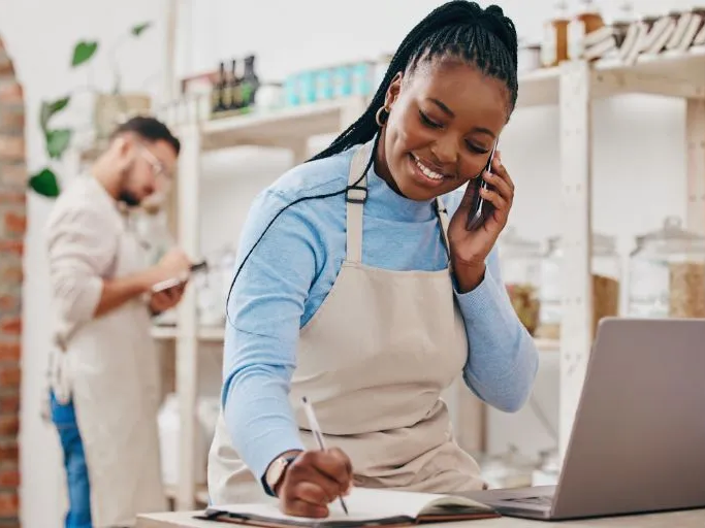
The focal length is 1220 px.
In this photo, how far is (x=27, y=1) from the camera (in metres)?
4.68

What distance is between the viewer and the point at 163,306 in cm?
359

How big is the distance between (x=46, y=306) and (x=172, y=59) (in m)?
1.12

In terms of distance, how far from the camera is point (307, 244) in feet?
5.16

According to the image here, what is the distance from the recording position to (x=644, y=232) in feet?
9.97

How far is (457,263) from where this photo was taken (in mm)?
1639

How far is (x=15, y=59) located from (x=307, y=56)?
1227 mm

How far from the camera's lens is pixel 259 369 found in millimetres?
1410

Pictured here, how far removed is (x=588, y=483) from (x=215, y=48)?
366 centimetres

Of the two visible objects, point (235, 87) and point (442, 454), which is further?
point (235, 87)

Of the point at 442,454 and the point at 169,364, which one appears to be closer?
the point at 442,454

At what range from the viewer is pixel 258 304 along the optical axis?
4.81ft

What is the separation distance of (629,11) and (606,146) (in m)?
0.40

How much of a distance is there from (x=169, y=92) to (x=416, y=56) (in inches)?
135

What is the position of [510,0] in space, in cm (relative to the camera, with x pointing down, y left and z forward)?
(-73, -43, 335)

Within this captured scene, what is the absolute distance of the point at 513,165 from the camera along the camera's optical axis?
3.40 meters

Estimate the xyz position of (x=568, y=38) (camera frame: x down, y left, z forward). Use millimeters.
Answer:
(-515, -493, 2779)

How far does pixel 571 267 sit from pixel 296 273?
52.1 inches

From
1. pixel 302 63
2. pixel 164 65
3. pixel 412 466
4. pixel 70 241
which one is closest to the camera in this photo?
pixel 412 466

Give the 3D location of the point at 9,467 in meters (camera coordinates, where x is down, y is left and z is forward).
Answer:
(0.77, 1.29, 4.57)

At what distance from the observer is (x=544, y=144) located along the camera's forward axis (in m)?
3.31

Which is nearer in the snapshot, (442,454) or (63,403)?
(442,454)

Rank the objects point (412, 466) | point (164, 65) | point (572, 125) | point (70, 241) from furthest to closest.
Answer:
point (164, 65) > point (70, 241) > point (572, 125) > point (412, 466)
